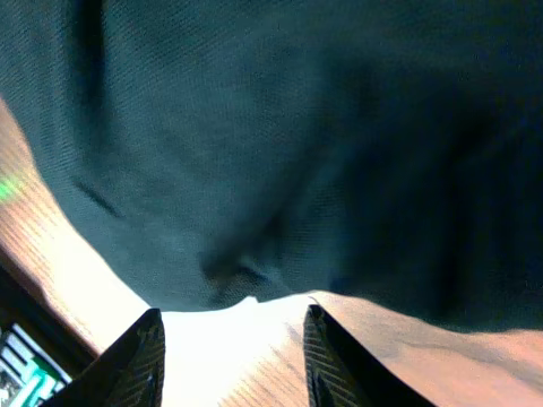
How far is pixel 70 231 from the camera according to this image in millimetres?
200

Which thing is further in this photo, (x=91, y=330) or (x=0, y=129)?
(x=91, y=330)

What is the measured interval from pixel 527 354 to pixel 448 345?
0.025m

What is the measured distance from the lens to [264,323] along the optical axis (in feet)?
0.582

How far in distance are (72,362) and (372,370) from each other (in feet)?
0.774

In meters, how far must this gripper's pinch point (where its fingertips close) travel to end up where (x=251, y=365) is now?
0.108

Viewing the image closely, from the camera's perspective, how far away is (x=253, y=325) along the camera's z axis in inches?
7.07

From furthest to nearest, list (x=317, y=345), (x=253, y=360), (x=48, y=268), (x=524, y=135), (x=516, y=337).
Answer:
(x=48, y=268)
(x=253, y=360)
(x=516, y=337)
(x=524, y=135)
(x=317, y=345)

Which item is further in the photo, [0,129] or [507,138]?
[0,129]

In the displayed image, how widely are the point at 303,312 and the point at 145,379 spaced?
0.104 meters

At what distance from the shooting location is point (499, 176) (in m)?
0.121

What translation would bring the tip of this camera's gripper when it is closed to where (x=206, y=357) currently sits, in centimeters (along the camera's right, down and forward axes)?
(-2.6, 5.1, 10.5)

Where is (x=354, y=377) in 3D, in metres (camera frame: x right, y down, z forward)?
(0.013, 0.029, 0.062)

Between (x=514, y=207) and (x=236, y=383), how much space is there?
155mm

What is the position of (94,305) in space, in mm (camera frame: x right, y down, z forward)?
(-110, 64, 216)

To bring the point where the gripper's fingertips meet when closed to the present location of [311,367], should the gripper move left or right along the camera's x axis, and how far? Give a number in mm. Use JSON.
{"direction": "right", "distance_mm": 20}

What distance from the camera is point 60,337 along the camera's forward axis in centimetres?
23.4

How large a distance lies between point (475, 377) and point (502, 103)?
10.6 cm

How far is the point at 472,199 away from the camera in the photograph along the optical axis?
121 mm

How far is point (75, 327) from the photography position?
0.232 metres

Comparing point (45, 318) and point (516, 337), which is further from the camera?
point (45, 318)

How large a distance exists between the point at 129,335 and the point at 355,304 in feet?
0.349

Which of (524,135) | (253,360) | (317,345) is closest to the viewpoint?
(317,345)

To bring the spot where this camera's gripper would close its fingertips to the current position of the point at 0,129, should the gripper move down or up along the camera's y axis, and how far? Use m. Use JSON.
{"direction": "up", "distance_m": 0.076}

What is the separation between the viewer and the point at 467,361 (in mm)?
151

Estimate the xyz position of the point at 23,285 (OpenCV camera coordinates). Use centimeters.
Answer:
(-17.1, 5.7, 23.5)

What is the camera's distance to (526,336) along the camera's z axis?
141mm
